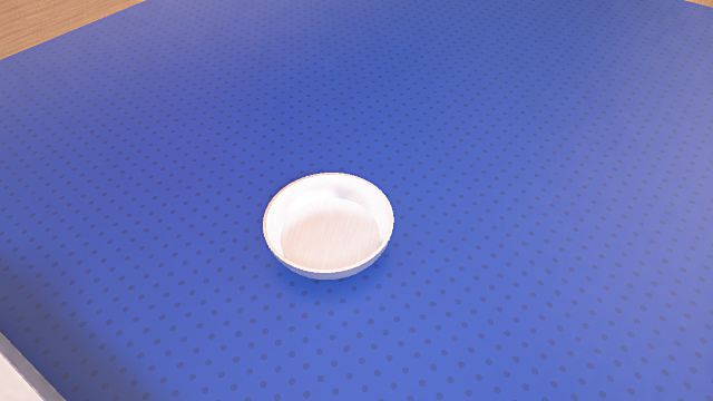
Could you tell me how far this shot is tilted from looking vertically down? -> Approximately 43°.
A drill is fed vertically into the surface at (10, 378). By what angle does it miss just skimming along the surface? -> Approximately 90°.
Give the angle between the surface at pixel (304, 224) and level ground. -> Approximately 0°.
